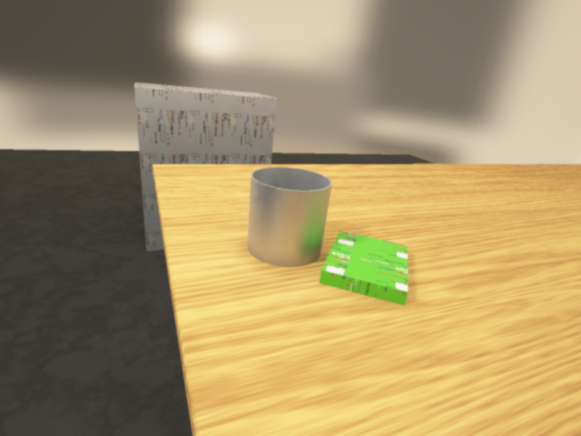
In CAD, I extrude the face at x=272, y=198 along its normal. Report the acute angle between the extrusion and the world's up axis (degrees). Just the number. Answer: 90
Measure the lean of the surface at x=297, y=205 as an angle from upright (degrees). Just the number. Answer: 0
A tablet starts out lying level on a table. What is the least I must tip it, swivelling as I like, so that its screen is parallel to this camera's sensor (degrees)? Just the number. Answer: 67
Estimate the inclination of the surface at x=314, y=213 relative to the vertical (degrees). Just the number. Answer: 0
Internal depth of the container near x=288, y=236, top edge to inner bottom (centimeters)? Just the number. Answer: 10.8
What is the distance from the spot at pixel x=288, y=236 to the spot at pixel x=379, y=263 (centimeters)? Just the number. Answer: 12.9
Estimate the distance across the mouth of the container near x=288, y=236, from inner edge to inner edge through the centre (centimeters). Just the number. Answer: 11.0
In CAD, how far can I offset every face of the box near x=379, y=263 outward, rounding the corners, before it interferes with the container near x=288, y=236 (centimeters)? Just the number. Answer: 1.5
